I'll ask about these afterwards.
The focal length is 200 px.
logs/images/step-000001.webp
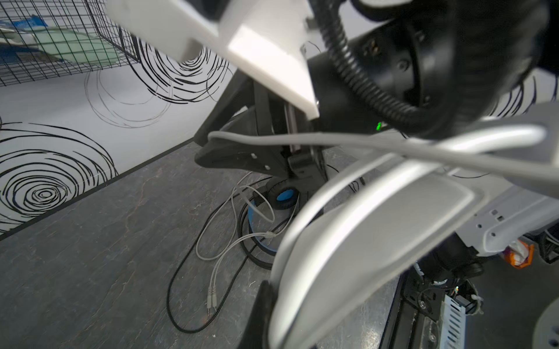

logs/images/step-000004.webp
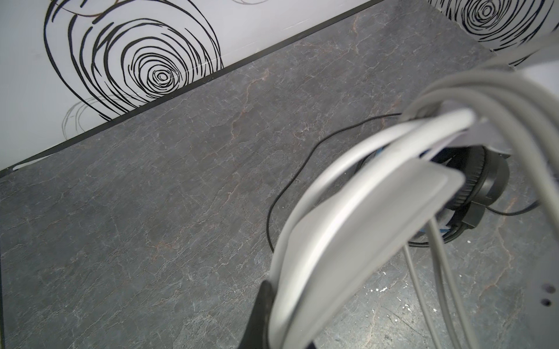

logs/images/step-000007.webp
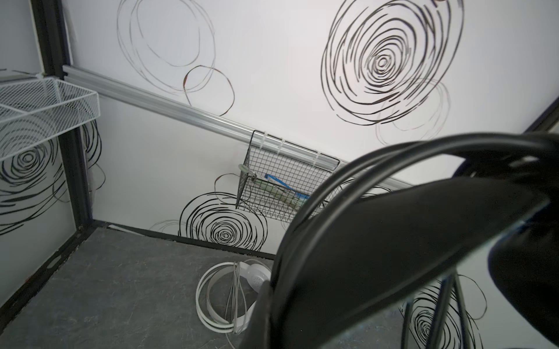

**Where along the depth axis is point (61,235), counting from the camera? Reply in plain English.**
0.549 metres, roughly.

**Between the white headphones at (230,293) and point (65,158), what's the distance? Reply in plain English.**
About 0.556 metres.

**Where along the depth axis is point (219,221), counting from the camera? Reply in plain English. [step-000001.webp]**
Its depth is about 0.487 metres.

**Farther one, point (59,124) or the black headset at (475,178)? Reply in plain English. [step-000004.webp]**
That's point (59,124).

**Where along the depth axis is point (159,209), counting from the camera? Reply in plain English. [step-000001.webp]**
Around 0.493 metres.

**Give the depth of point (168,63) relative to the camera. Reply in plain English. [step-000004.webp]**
The depth is 0.443 metres.

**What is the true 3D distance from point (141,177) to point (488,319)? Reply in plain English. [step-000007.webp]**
Around 1.116 metres.

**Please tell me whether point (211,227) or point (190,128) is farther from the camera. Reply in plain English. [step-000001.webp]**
Point (190,128) lies farther out.

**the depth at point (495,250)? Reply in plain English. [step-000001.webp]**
Approximately 0.311 metres.

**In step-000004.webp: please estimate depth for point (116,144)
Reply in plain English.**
Approximately 0.421 metres.

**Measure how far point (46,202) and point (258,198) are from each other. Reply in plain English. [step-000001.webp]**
Roughly 0.518 metres in a straight line.

